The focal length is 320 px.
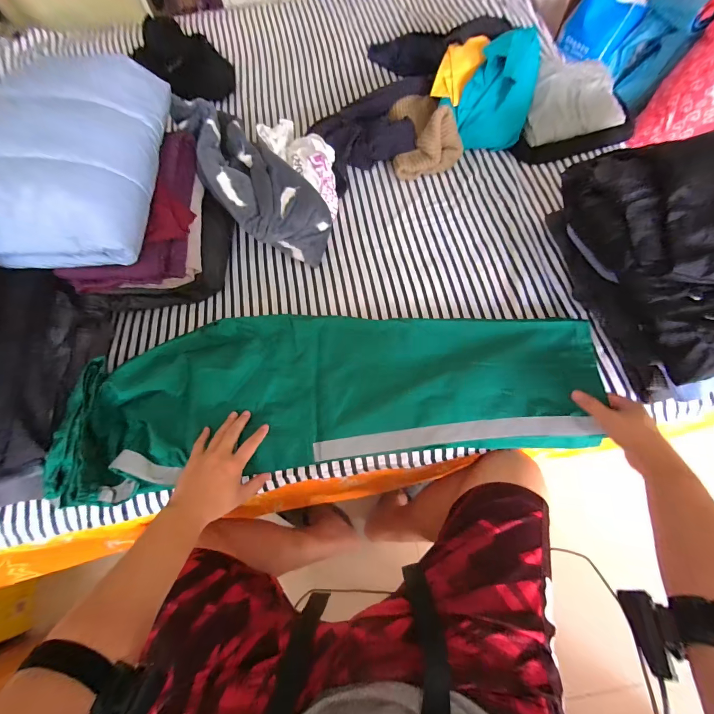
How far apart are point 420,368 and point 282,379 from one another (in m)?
0.248

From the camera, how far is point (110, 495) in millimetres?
497

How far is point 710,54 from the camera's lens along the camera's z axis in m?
1.008

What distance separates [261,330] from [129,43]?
1095 millimetres

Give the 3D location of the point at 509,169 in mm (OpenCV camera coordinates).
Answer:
(358, -439, 755)

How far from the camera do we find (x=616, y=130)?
73.6 cm

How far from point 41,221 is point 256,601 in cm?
63.7

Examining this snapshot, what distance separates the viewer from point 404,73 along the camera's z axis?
35.04 inches

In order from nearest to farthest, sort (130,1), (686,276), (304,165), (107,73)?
(686,276)
(107,73)
(304,165)
(130,1)

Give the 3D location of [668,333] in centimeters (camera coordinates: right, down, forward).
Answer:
(39.7, -2.9, 41.1)

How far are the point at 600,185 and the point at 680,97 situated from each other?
1149 millimetres

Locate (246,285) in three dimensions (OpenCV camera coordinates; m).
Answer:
(-0.236, -0.152, 0.685)

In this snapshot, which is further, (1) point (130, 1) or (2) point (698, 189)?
(1) point (130, 1)

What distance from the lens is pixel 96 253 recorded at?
0.503 metres

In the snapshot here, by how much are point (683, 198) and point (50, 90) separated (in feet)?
2.987

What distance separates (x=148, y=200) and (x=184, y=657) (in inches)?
25.96

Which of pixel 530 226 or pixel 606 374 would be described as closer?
pixel 606 374

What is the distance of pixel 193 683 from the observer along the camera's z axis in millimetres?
378

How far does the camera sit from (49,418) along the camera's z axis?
1.670 feet

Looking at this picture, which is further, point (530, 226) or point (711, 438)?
point (711, 438)

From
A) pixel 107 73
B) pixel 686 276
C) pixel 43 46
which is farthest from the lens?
pixel 43 46

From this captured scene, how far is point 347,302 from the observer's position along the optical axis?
0.649 meters

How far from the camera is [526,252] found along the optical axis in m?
0.657
